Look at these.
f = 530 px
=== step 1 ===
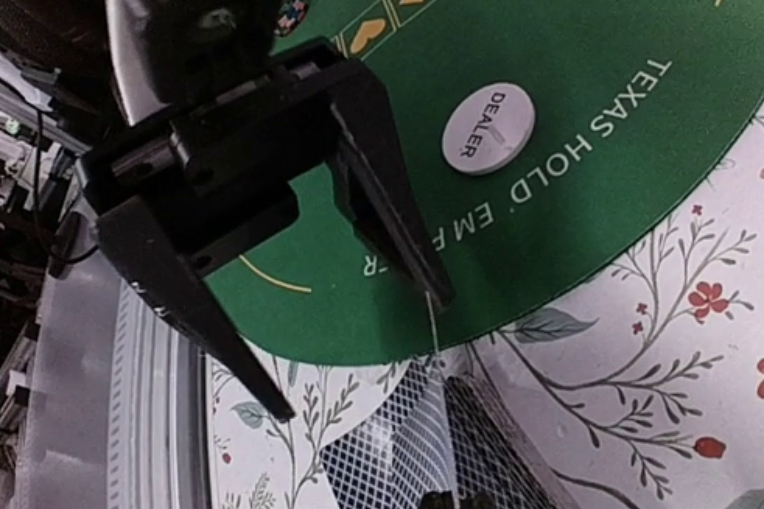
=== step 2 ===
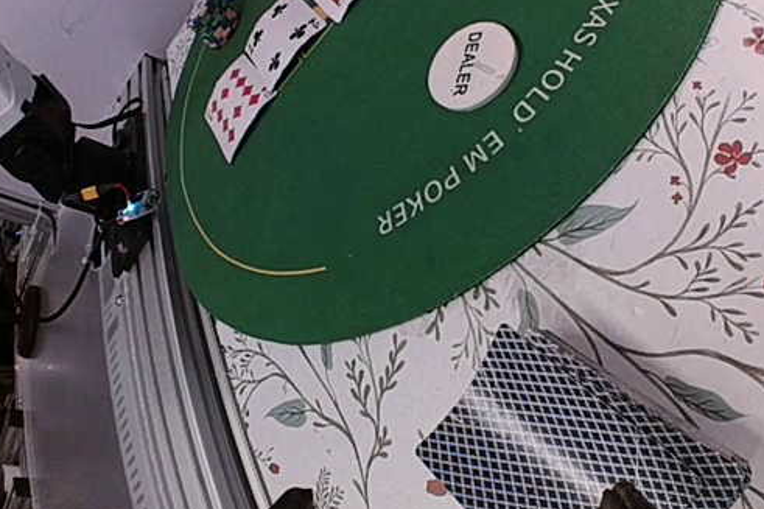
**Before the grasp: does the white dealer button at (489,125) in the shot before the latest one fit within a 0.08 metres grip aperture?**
yes

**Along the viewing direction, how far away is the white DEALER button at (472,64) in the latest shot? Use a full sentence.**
Relative to the camera, the white DEALER button at (472,64) in the latest shot sits at a depth of 0.236 metres.

